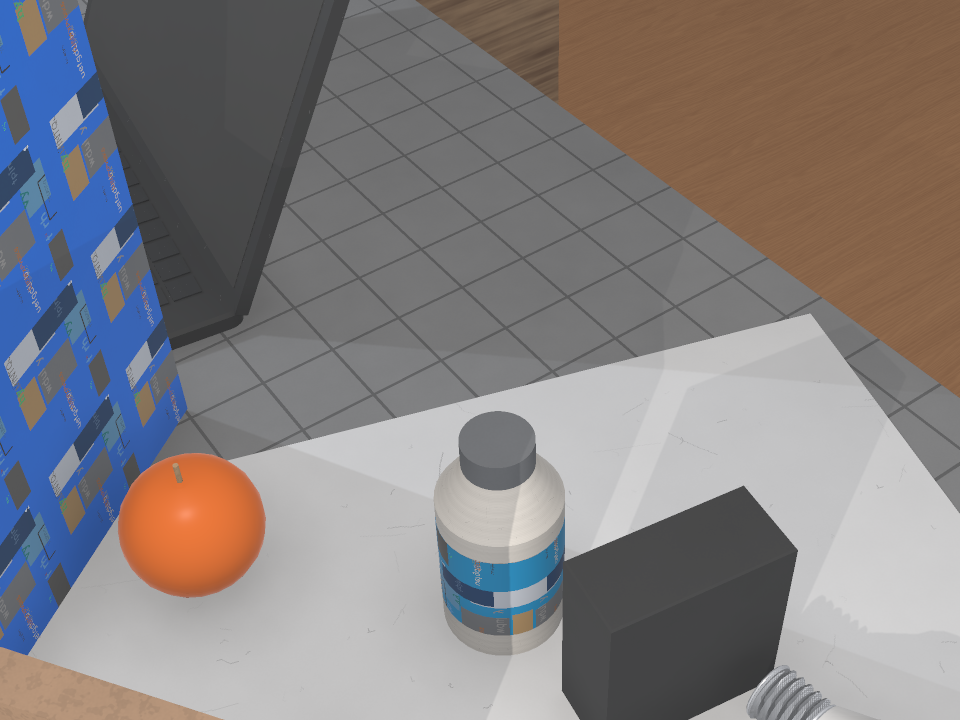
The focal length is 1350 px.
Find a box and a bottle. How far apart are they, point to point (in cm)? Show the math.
Box: pixel (676, 613), depth ≈ 49.3 cm
Bottle: pixel (500, 537), depth ≈ 52.7 cm
Offset in the image plane ≈ 6.8 cm
Depth offset = 52.7 - 49.3 = 3.4 cm
Straight-line distance = √(offset in the image plane² + depth offset²) = √(6.8² + 3.4²) = 7.6 cm
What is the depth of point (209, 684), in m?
0.575
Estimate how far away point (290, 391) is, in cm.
70.0
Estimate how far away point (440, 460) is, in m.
0.662
